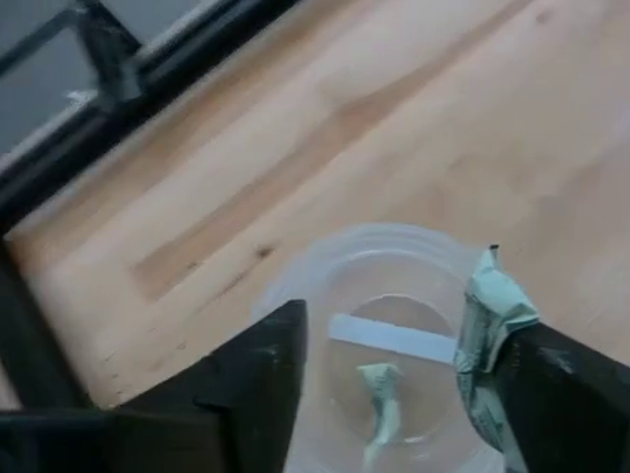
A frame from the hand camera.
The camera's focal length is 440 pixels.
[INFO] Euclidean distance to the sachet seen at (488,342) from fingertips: 20 millimetres
